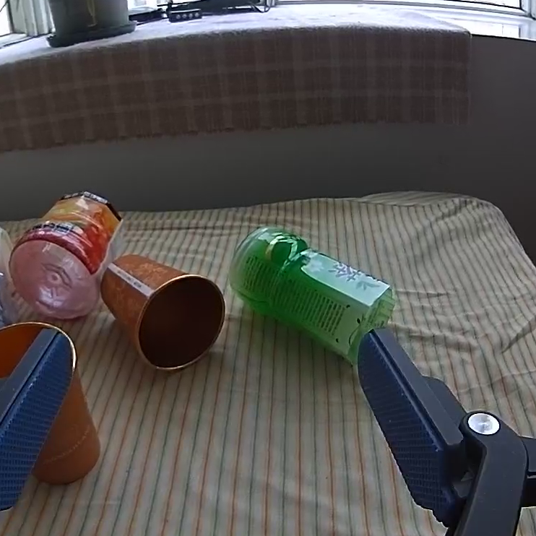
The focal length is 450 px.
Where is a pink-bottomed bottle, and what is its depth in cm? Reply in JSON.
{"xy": [62, 266], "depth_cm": 33.7}
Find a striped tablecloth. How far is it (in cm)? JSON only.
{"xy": [297, 457], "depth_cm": 23.3}
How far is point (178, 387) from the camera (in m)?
0.291
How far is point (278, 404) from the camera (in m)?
0.270
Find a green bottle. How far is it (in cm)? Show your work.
Location: (311, 291)
Edges: (289, 326), (328, 256)
Apparent size = √((328 - 289)² + (326 - 256)²) = 80 px
Actual size ≈ 5.6 cm
Depth = focal length · actual size / apparent size = 450 · 5.6 / 80 = 31.5 cm
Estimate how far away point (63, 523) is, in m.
0.199
